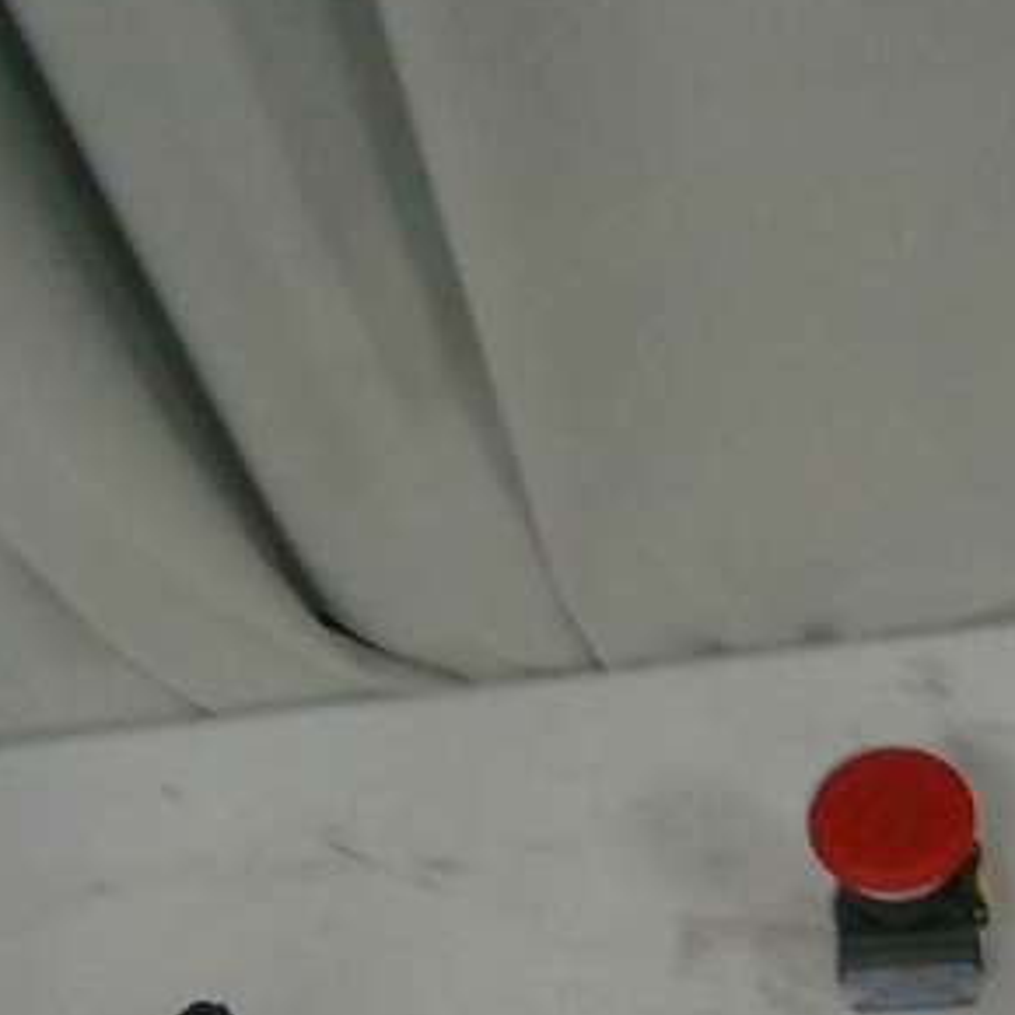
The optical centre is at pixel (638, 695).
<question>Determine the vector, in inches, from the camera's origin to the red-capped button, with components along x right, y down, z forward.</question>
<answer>(2.2, 1.1, 12.4)</answer>
